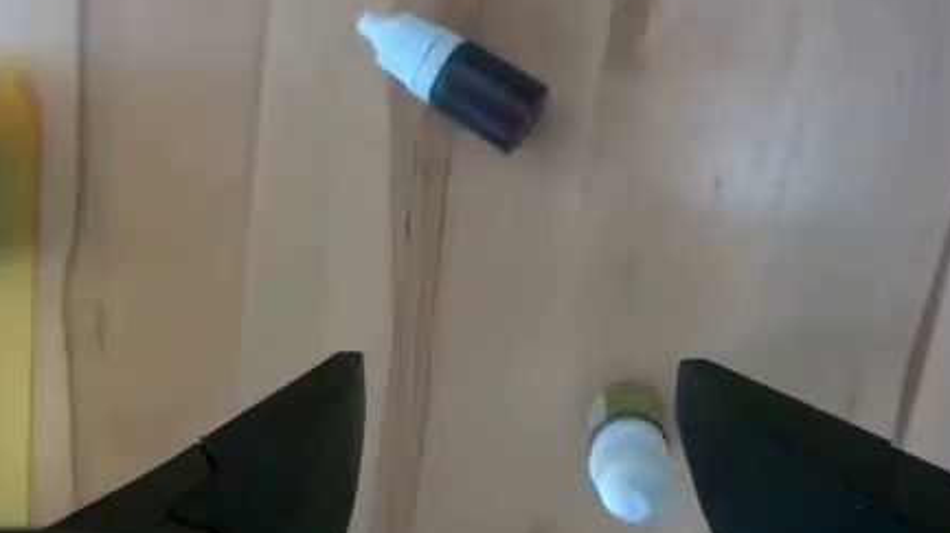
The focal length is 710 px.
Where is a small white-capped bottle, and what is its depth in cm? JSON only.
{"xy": [621, 457], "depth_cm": 15.1}
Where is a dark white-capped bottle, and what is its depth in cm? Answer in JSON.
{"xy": [457, 75], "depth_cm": 16.5}
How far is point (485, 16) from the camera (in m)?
0.177
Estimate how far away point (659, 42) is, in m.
0.171
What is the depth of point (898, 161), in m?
0.165
